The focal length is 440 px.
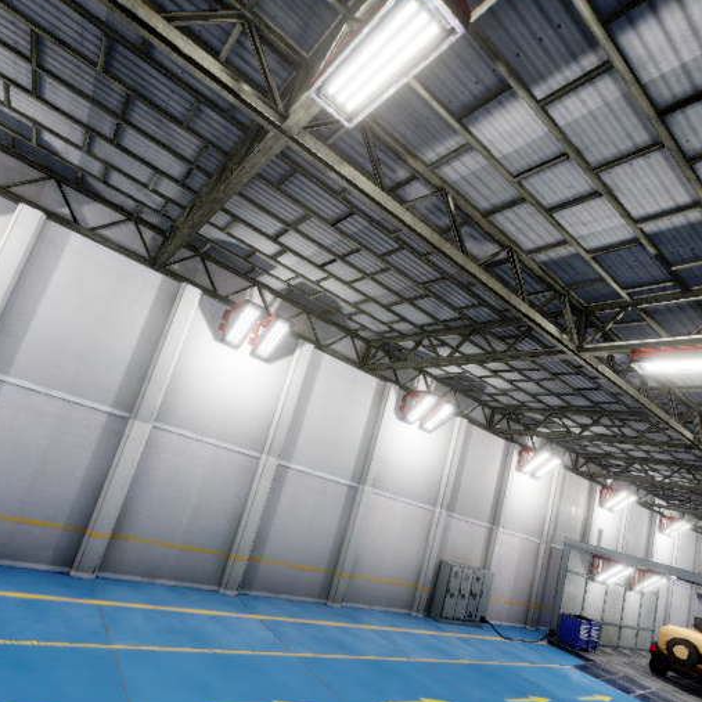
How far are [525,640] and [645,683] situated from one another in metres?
4.09

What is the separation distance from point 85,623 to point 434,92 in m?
10.8

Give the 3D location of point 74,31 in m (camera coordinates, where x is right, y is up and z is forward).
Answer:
(-4.18, 4.76, 6.85)

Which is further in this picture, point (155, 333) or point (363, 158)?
point (155, 333)

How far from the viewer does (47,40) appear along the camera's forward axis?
7.15 meters

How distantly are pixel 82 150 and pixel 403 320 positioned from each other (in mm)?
9028

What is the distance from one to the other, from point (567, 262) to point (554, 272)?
1.39 feet

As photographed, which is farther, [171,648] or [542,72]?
[171,648]

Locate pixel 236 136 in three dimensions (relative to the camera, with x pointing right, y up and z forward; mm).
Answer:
(-2064, 3756, 8079)

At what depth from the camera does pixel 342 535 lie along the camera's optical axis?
49.0ft

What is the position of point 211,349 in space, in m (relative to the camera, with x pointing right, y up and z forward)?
(-4.12, 0.00, 12.78)

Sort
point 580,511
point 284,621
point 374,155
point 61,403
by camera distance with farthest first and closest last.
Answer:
point 580,511 → point 284,621 → point 61,403 → point 374,155

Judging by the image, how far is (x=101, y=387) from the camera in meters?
11.0

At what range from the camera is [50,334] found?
411 inches

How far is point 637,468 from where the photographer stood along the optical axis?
2405 centimetres

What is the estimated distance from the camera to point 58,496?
33.3ft

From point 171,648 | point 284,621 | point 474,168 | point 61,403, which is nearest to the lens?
point 474,168

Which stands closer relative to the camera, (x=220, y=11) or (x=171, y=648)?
(x=220, y=11)

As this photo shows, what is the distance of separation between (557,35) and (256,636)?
1200 centimetres

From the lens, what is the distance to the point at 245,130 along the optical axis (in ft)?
25.5

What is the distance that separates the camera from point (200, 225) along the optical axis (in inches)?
352

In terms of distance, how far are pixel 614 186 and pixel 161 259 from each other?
31.7ft

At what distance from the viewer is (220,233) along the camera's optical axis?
1162 cm
